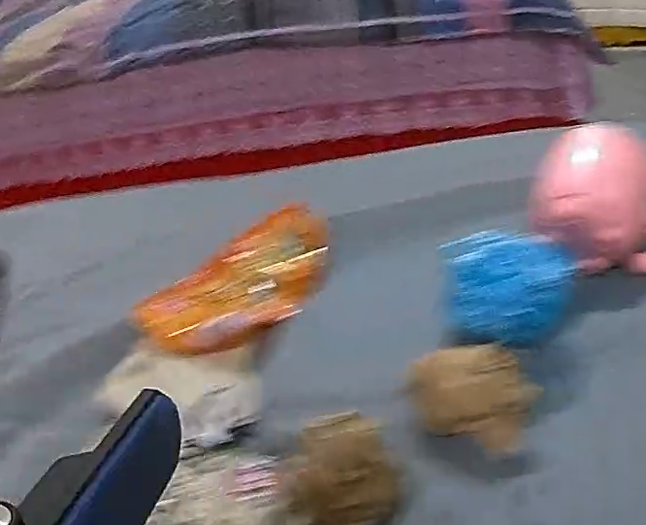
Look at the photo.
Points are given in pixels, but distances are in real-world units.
The Euclidean distance from pixel 119,159 to pixel 169,238 measures 0.913 metres.
Looking through the camera, pixel 113,494 is about 0.087 metres away.
distance from pixel 196,479 to pixel 622,180 is roughly 0.278 metres
From the viewpoint of this photo, pixel 119,159 is 1.247 metres away.
The distance of pixel 329,425 from pixel 113,494 is about 0.144 metres.
Of pixel 280,112 and pixel 329,425, the more remote from the camera is pixel 280,112.
In this image, the depth of pixel 622,180 is roughly 0.315 metres.
Relative to pixel 196,479, pixel 169,238 is further back by 0.176 metres.
